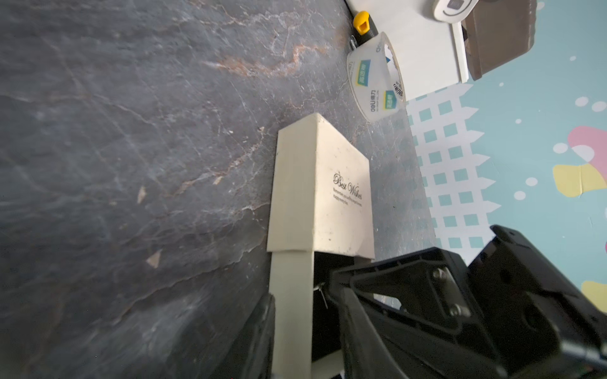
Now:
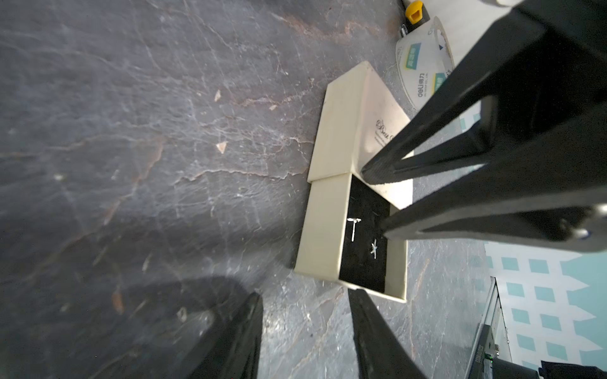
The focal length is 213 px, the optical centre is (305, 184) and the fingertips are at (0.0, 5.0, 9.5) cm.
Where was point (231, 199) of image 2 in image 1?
[175, 319]
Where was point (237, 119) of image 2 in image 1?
[172, 215]
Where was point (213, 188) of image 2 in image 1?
[149, 318]
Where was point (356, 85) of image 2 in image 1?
[311, 140]
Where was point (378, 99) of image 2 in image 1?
[333, 150]
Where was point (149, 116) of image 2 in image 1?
[34, 267]
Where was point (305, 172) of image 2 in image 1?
[264, 242]
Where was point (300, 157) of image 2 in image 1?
[256, 226]
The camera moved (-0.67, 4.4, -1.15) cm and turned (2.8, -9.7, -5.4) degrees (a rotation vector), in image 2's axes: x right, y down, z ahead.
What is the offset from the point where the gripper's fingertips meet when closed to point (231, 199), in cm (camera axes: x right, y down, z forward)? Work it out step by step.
In image 1: (175, 319)
Lens distortion: small
With the camera's turn undone = (175, 319) rotated by (-2.8, 9.7, 5.4) degrees = (206, 311)
Shift in y = 311 - 199 = 112 px
Pixels from centre = 311 - 184 = 127 px
Depth = (focal length · move down - pixels from centre · move ahead) / shift = (213 · 4.4 - 127 · (-1.15)) / 112 = (937.2 - (-146.05)) / 112 = 1083.25 / 112 = 9.7 cm
Right of the camera = (x - centre x) · depth / focal length = (231 - 305) · 9.7 / 213 = -3.4 cm
Down from the camera = (y - centre y) · depth / focal length = (199 - 184) · 9.7 / 213 = 0.7 cm
Offset = (right, down, depth) - fingertips = (-3.4, 0.7, 9.7) - (0.0, 5.0, 9.5) = (-3.4, -4.3, 0.2) cm
Between the fingers? no
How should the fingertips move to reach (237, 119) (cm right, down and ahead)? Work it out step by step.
In image 1: (172, 215)
Lens distortion: small
With the camera's turn undone = (172, 215) rotated by (-2.8, 9.7, 5.4) degrees = (214, 213)
Shift in y = 213 - 119 = 94 px
Pixels from centre = 213 - 184 = 29 px
Depth = (focal length · move down - pixels from centre · move ahead) / shift = (213 · 4.4 - 29 · (-1.15)) / 94 = (937.2 - (-33.35)) / 94 = 970.55 / 94 = 10.3 cm
Right of the camera ≈ -3.3 cm
Down from the camera ≈ -2.9 cm
Offset = (right, down, depth) - fingertips = (-3.3, -2.9, 10.3) - (0.0, 5.0, 9.5) = (-3.3, -7.9, 0.8) cm
Between the fingers? no
